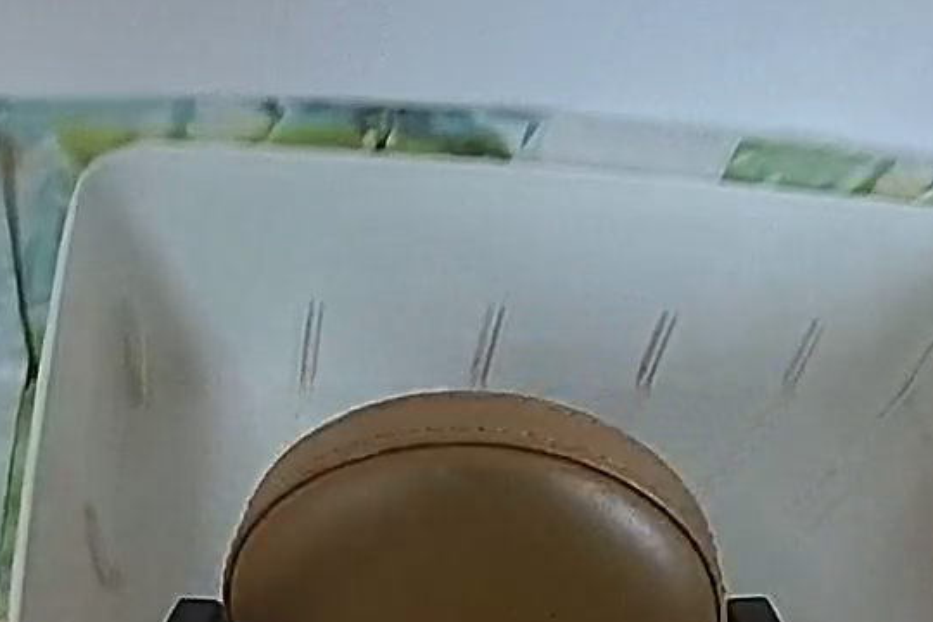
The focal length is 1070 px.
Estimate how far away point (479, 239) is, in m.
0.32
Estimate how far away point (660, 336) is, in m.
0.36
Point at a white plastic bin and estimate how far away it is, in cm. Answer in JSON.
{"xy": [895, 408], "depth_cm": 38.9}
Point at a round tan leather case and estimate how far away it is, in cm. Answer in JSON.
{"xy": [472, 581], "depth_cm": 10.2}
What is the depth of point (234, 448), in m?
0.32
